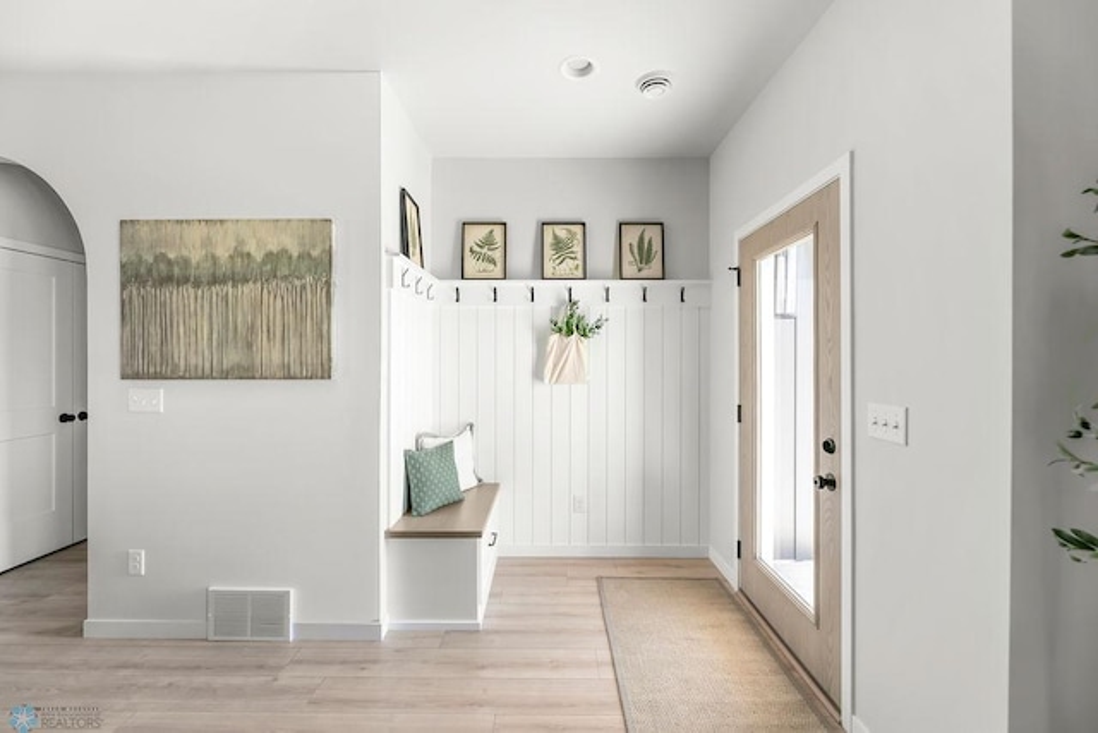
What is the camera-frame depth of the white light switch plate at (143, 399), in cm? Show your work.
Edges: (127, 401), (164, 401)
Actual size across the view ≈ 17.0 cm
Apparent size = 164 − 127 = 37 px
Focal length ≈ 630 px
Distance = focal length × actual size ÷ apparent size = 630 × 17.0 ÷ 37 = 289.5 cm
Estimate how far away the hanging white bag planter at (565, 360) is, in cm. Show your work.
Edges: (565, 336), (565, 385)
Actual size across the view ≈ 30.2 cm
Apparent size = 385 − 336 = 49 px
Distance = focal length × actual size ÷ apparent size = 630 × 30.2 ÷ 49 = 388.3 cm
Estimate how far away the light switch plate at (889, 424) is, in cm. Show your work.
Edges: (889, 404), (889, 442)
Actual size across the view ≈ 11.4 cm
Apparent size = 442 − 404 = 38 px
Distance = focal length × actual size ÷ apparent size = 630 × 11.4 ÷ 38 = 189.0 cm
